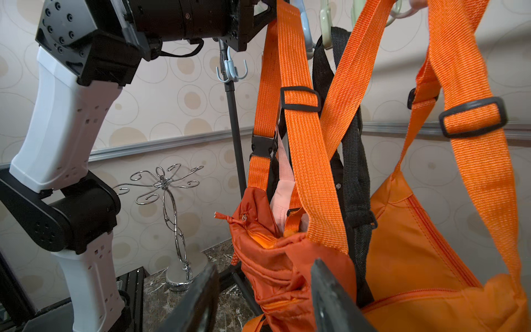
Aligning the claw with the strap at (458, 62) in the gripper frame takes 13.9 centimeters right and 9.0 centimeters up.
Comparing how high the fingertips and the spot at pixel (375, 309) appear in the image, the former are higher.
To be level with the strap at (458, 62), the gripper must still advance 9.0 centimeters.
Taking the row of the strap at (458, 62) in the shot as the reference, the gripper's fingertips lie below it.
